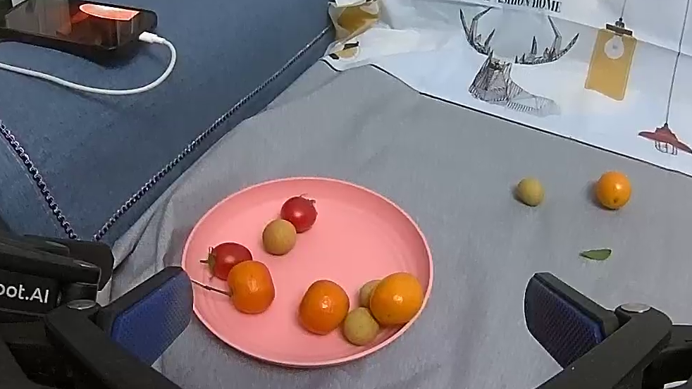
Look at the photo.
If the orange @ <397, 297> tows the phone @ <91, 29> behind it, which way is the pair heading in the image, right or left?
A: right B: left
A
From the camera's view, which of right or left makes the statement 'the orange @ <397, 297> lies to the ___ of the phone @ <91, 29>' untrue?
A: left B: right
A
